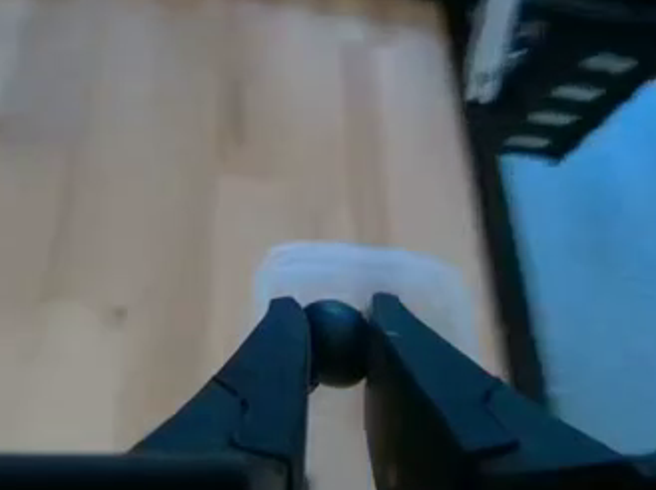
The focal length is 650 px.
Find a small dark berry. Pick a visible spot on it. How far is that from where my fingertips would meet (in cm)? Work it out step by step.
Where the fingertips would meet: at (336, 334), depth ≈ 11.0 cm
Small dark berry: at (333, 341), depth ≈ 9.8 cm
Ahead = object depth − fingertip depth = 9.8 − 11.0 = -1.2 cm
Right of the fingertips ≈ -0.1 cm
Down from the fingertips ≈ -0.1 cm
Total distance = √(ahead² + right² + down²) = √((-1.2)² + (-0.1)² + (-0.1)²) = 1.2 cm
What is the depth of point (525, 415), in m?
0.066
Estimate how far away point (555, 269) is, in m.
1.336
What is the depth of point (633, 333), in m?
1.304
